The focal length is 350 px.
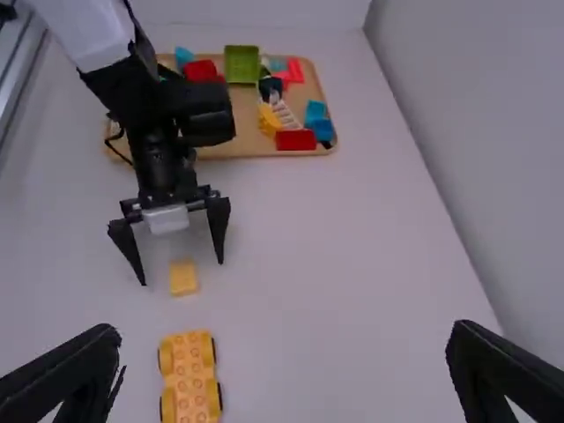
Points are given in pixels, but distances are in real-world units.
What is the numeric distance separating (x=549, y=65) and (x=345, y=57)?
42.8 centimetres

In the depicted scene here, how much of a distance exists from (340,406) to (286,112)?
45.9 centimetres

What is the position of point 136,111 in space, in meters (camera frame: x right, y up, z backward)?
(-0.146, 0.104, -0.342)

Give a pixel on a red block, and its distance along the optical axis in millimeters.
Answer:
(295,140), 570 millimeters

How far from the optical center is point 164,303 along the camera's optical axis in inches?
16.54

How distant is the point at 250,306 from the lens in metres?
0.432

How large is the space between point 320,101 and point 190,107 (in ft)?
1.066

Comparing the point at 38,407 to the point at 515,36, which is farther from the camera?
the point at 515,36

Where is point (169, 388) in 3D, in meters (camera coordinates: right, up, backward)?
(-0.117, -0.178, -0.353)

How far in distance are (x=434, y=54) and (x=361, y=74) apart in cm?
16.3

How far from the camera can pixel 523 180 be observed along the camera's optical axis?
0.445 m

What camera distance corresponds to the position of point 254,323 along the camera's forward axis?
0.421 m

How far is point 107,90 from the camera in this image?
0.315 meters

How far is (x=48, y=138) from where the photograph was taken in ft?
1.745

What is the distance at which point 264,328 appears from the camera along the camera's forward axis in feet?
1.377

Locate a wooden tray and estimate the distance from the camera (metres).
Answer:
(255,148), 0.571 metres

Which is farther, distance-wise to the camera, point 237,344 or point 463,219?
point 463,219

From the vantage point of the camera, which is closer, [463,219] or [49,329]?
[49,329]

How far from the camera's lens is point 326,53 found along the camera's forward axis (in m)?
0.755
